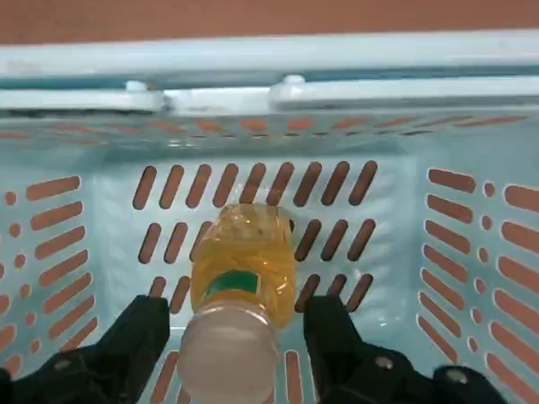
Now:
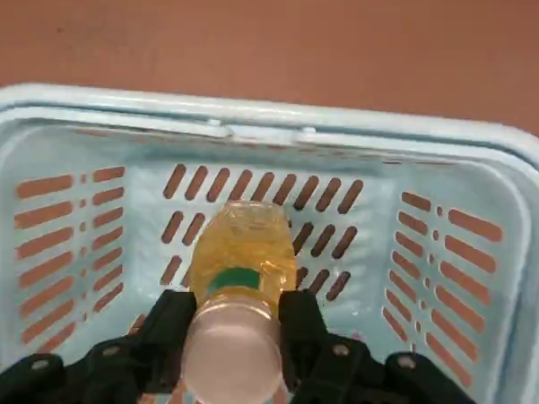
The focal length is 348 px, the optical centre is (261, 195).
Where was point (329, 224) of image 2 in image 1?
[340, 219]
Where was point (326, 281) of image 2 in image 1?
[343, 288]
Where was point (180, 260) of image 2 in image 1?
[164, 281]
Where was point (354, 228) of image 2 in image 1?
[372, 222]
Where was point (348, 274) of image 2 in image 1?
[370, 278]
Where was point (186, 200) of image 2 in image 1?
[161, 208]
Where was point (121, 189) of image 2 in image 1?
[78, 204]
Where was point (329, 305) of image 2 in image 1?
[353, 316]
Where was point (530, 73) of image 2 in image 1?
out of view
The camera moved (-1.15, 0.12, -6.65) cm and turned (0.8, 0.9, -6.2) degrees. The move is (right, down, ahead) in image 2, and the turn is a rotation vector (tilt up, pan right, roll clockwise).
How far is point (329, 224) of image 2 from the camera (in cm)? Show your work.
Same point in image 1: (340, 219)
Lens distortion: small
Without the rotation = (340, 219) rotated by (-0.8, -0.9, 6.2) degrees = (331, 232)
Shift in y = 232 − 224 = 8 px, too small to triangulate
Estimated depth ≈ 34.9 cm
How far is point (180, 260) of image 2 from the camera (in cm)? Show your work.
Same point in image 1: (164, 281)
Lens distortion: small
Without the rotation = (164, 281) rotated by (-0.8, -0.9, 6.2) degrees = (149, 275)
Shift in x = 149 − 180 = -31 px
Pixels from centre = 149 − 261 = -112 px
Depth = (focal length × move right − pixels from centre × move ahead) ÷ shift = (348 × (-1.15) − (-112) × (-6.65)) ÷ (-31) = (-400.2 − 744.8) ÷ (-31) = -1145 ÷ (-31) = 36.9 cm
